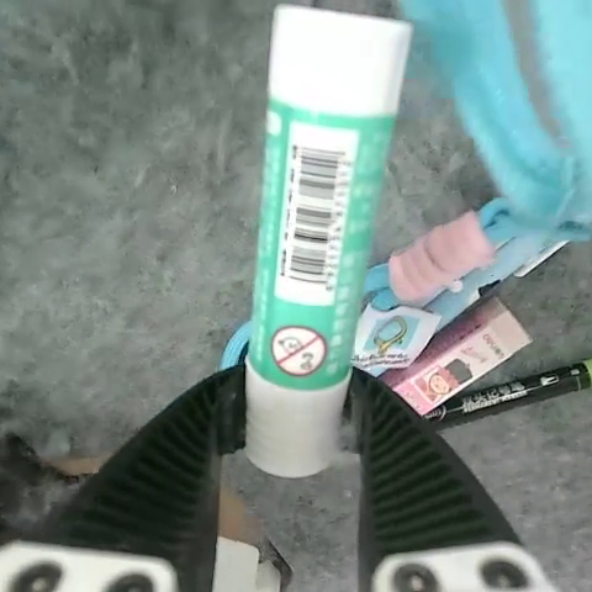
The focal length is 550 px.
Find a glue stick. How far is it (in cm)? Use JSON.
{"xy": [323, 209], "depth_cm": 9.4}
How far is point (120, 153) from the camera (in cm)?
18.3
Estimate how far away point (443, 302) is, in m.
0.194
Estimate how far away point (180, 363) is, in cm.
21.5
